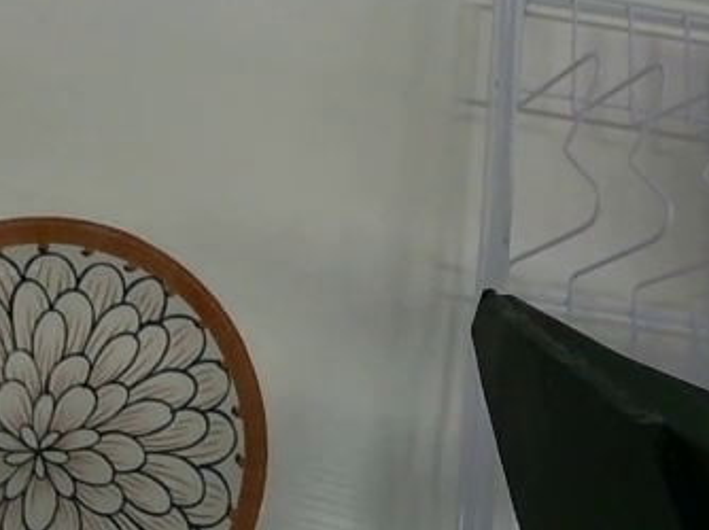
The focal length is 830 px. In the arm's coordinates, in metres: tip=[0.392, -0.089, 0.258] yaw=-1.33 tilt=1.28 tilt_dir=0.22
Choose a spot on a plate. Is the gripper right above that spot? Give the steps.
Plate: pixel (54, 486)
Where the gripper would land: (209, 464)
Error right in the image ≈ -0.069 m
Error up in the image ≈ -0.008 m
Image right, in the arm's axes = (cos(yaw), sin(yaw)) = (cos(-1.33), sin(-1.33)) = (0.238, -0.971)
Image up, in the arm's axes = (-sin(yaw), cos(yaw)) = (0.971, 0.238)
Move = error right × image right + error up × image up = -0.069 × (0.238, -0.971) + (-0.008) × (0.971, 0.238) = (-0.024, 0.065) m
New position = tip + move = (0.392, -0.089) + (-0.024, 0.065) = (0.368, -0.024) m
Length of the move = √((-0.024)² + 0.065²) = 0.069 m
Lined up (within 0.02 m)? 0.069 ≥ 0.02, so no
